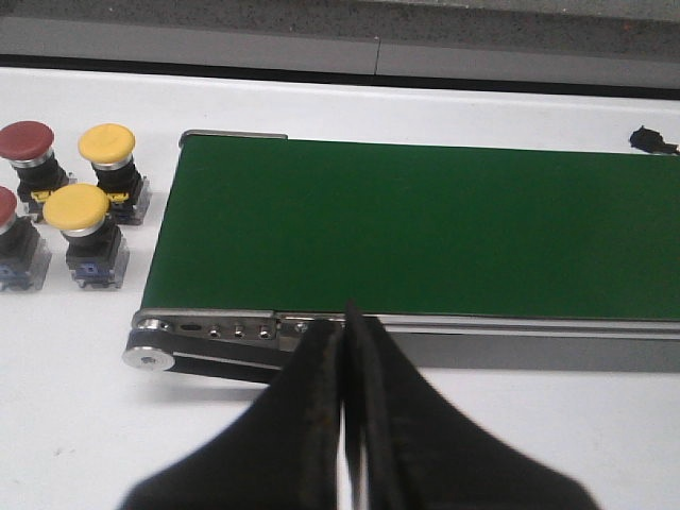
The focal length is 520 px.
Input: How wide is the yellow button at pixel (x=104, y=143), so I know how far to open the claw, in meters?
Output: approx. 0.038 m
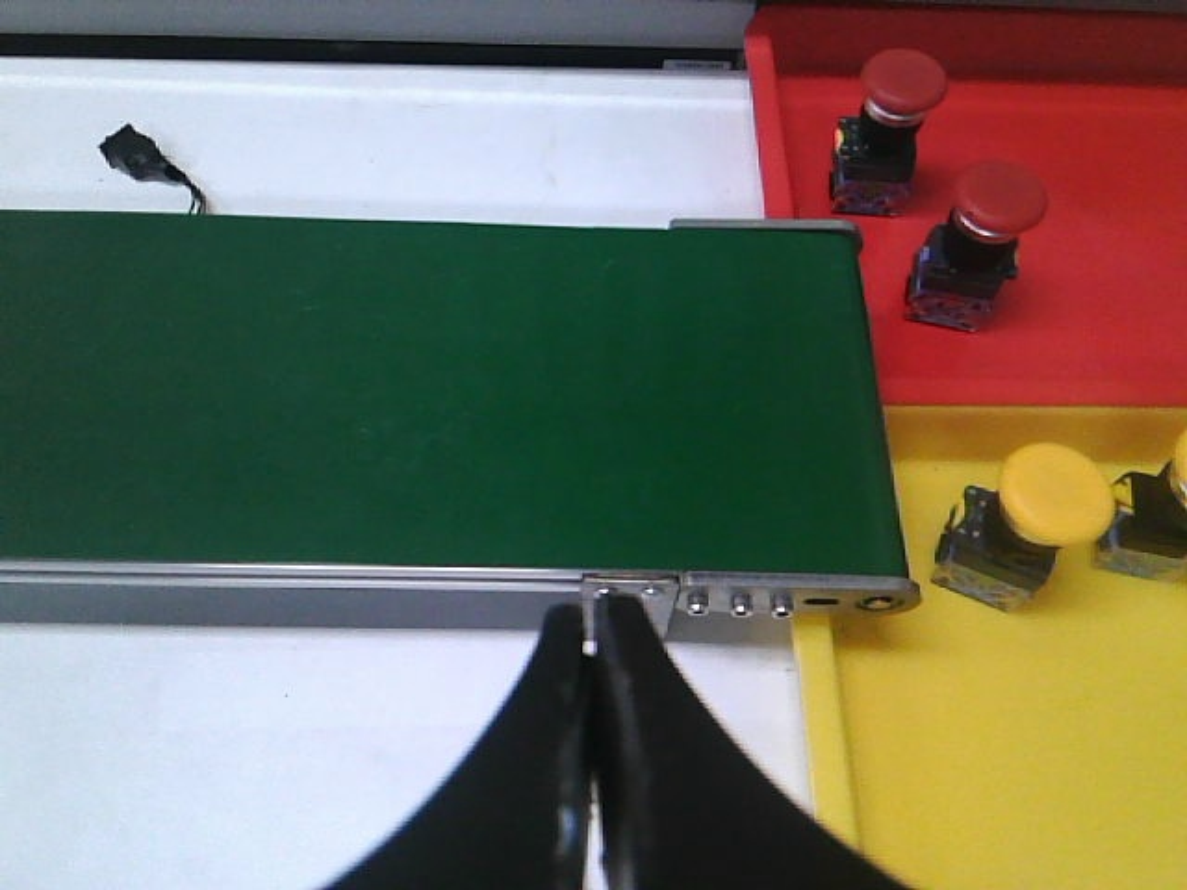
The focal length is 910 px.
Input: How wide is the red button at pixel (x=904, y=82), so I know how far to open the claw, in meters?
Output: approx. 0.036 m
